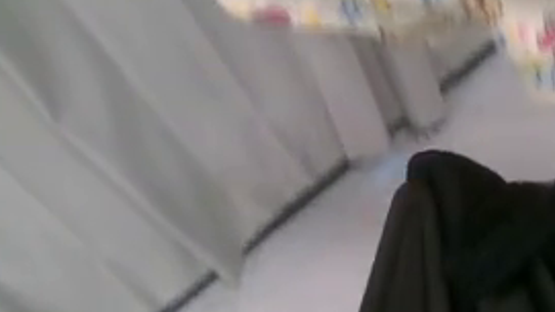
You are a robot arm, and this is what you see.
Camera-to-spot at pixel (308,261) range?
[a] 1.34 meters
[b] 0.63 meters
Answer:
[a] 1.34 meters
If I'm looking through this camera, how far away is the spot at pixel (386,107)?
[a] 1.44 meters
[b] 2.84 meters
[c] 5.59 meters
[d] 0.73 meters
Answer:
[a] 1.44 meters
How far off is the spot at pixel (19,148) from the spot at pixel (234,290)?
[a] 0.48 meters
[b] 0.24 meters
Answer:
[a] 0.48 meters
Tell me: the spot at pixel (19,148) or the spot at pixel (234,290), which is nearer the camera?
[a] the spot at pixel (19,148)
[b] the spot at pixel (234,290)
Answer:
[a] the spot at pixel (19,148)
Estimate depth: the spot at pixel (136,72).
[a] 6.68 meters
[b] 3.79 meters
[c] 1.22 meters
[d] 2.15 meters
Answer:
[c] 1.22 meters
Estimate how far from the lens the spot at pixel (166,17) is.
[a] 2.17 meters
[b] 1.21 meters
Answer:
[b] 1.21 meters
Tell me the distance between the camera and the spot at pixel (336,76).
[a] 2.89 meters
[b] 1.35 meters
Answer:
[b] 1.35 meters
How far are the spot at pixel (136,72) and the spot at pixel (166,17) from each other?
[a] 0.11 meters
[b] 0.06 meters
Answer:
[a] 0.11 meters
